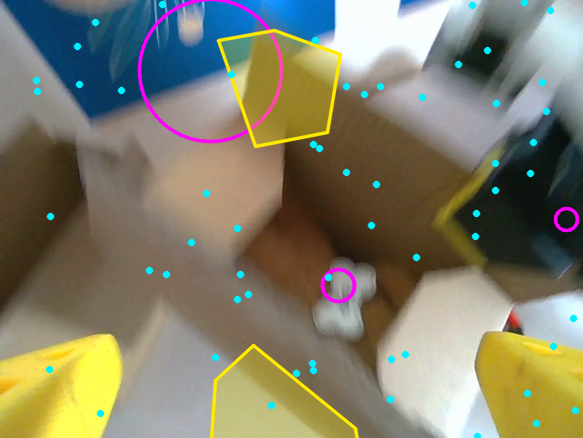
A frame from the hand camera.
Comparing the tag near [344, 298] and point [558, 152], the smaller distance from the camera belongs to point [558, 152].
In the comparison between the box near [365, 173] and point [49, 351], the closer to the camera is point [49, 351].
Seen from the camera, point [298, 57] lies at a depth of 8.1 inches.
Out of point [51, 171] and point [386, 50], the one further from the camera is point [386, 50].
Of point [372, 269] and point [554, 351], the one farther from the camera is point [372, 269].
